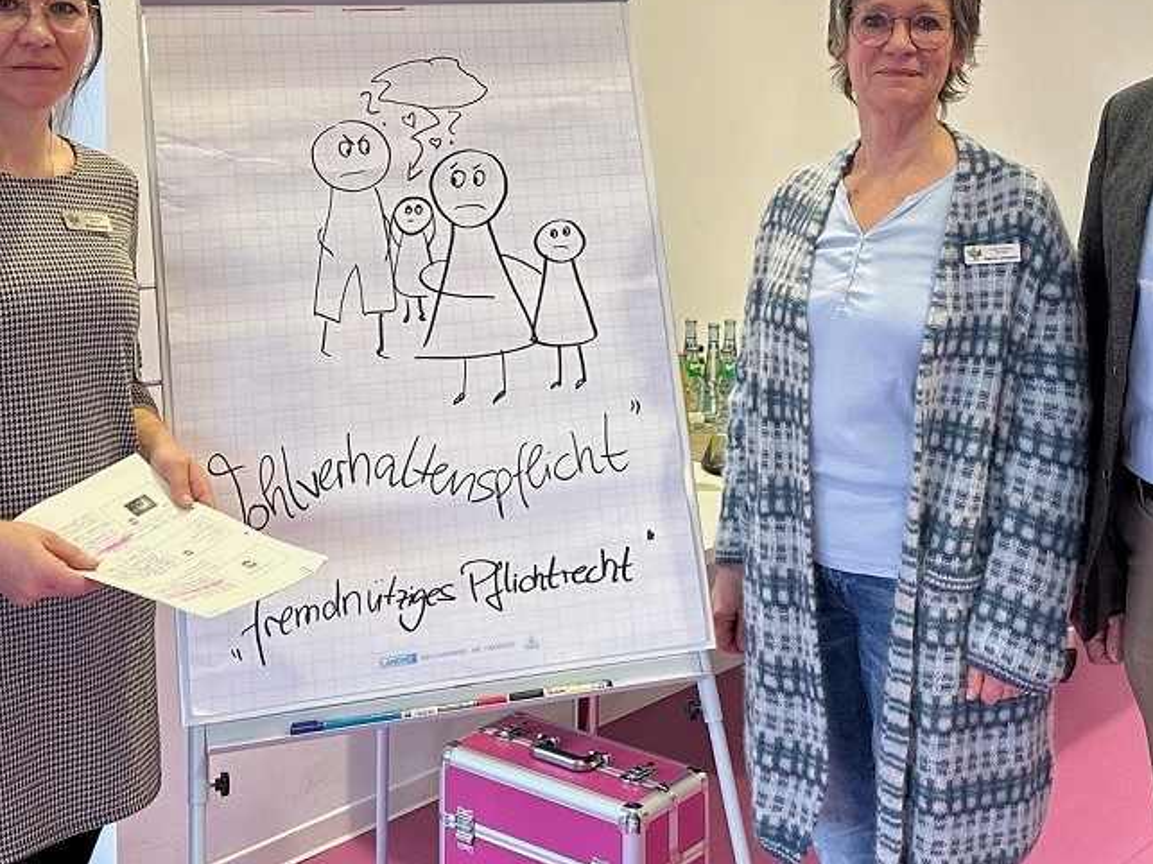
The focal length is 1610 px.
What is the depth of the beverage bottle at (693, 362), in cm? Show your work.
Opposite edges: (690, 319), (702, 418)
Physical size across the line of sight ≈ 20.5 cm
Apparent size = √((702 − 690)² + (418 − 319)²) = 100 px
Distance = focal length × physical size ÷ apparent size = 1610 × 20.5 ÷ 100 = 330.1 cm
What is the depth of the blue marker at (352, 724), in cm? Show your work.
Opposite edges: (288, 730), (402, 717)
Physical size across the line of sight ≈ 13.0 cm
Apparent size = √((402 − 288)² + (730 − 717)²) = 115 px
Distance = focal length × physical size ÷ apparent size = 1610 × 13.0 ÷ 115 = 182.0 cm
